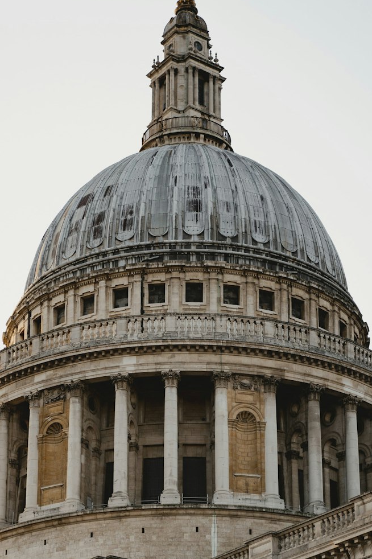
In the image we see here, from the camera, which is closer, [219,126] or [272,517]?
[272,517]

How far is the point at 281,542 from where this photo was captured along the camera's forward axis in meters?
45.2

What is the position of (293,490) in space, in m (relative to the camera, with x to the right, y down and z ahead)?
(4.92, 9.62, 60.00)

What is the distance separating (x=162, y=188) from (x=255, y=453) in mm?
16274

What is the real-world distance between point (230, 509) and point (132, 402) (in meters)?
7.59

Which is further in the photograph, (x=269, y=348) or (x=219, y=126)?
(x=219, y=126)

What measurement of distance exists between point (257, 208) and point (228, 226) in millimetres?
2399

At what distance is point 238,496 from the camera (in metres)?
57.1

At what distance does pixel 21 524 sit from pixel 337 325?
20.2 m

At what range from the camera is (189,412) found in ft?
200

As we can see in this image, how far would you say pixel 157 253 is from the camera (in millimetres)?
65253

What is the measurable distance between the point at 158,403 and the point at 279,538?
16697 millimetres

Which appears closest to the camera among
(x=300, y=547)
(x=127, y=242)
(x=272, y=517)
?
(x=300, y=547)

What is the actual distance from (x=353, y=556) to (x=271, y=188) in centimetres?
3232

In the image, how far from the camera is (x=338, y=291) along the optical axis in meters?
69.2

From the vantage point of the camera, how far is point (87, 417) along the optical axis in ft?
200

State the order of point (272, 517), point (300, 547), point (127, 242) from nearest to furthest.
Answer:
1. point (300, 547)
2. point (272, 517)
3. point (127, 242)

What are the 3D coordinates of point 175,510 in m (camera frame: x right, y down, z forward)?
(-0.44, 9.74, 55.33)

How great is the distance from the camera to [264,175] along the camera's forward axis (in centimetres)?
7146

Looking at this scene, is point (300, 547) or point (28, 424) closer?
point (300, 547)

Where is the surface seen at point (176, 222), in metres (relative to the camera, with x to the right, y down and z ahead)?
(-0.47, -2.88, 66.68)

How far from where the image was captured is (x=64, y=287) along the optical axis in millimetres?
67070

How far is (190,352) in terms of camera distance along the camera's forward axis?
5965 cm
